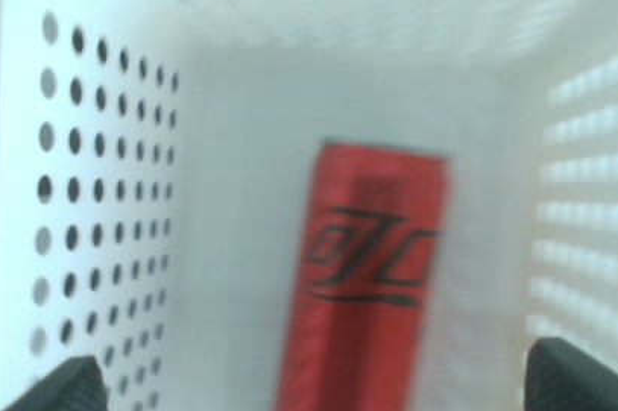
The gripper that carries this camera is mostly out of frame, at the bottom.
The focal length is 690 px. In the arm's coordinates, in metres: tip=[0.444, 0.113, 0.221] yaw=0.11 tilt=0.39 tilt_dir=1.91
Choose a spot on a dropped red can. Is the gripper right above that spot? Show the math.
Dropped red can: at (365, 337)
Spot straight below the gripper: (345, 325)
Gap right in the image: about 0.007 m
Gap up in the image: about -0.004 m
Image right, in the arm's axes = (cos(yaw), sin(yaw)) = (cos(0.11), sin(0.11)) = (0.994, 0.110)
Image up, in the arm's axes = (-sin(yaw), cos(yaw)) = (-0.110, 0.994)
Move = gap right * image right + gap up * image up = 0.007 * (0.994, 0.110) + (-0.004) * (-0.110, 0.994) = (0.007, -0.003) m
New position = tip + move = (0.444, 0.113) + (0.007, -0.003) = (0.451, 0.110) m
Length of the move = sqrt(0.007^2 + (-0.003)^2) = 0.008 m
Lined up (within 0.02 m)? 0.008 < 0.02, so yes
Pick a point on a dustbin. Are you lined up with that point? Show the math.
Dustbin: at (75, 257)
Spot straight below the gripper: (345, 325)
Gap right in the image: about -0.079 m
Gap up in the image: about 0.025 m
Image right, in the arm's axes = (cos(yaw), sin(yaw)) = (cos(0.11), sin(0.11)) = (0.994, 0.110)
Image up, in the arm's axes = (-sin(yaw), cos(yaw)) = (-0.110, 0.994)
Move = gap right * image right + gap up * image up = -0.079 * (0.994, 0.110) + 0.025 * (-0.110, 0.994) = (-0.081, 0.016) m
New position = tip + move = (0.444, 0.113) + (-0.081, 0.016) = (0.363, 0.129) m
Length of the move = sqrt((-0.081)^2 + 0.016^2) = 0.083 m
Lined up (within 0.02 m)? 0.083 >= 0.02, so no
